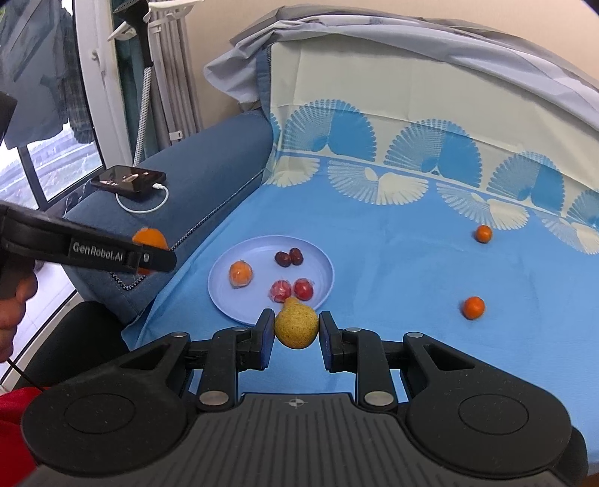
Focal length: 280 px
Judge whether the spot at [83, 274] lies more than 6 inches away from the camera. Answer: yes
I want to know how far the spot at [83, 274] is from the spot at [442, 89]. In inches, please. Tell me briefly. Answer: It's about 33.9 inches.
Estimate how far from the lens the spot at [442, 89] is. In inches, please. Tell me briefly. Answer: The depth is 22.4 inches.
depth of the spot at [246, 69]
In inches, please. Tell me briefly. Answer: Looks like 28.8 inches.
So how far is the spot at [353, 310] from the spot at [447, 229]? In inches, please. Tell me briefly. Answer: My estimate is 12.2 inches.
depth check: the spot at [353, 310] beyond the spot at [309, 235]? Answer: no
